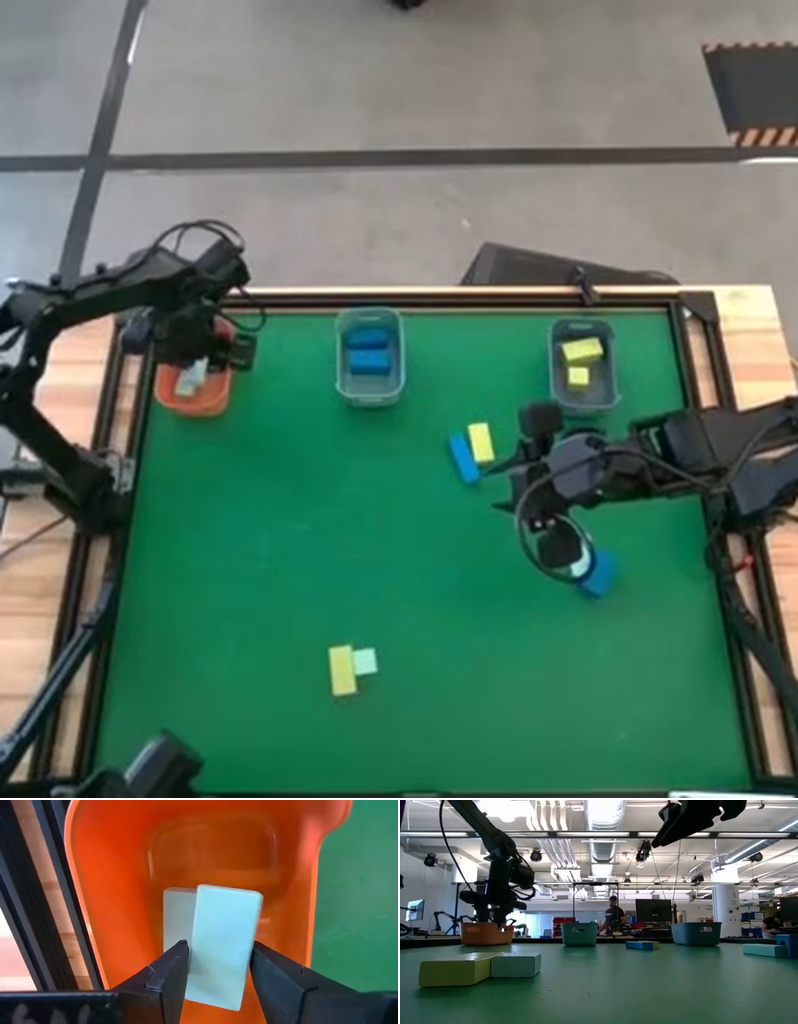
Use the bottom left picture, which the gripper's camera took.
**Can the hand, opened 1 cm, get around the pale mint block near (x=225, y=937)? Return a boolean.**
false

**depth from camera for the pale mint block near (x=225, y=937)
Answer in a sentence.**
I'd say 9.2 cm.

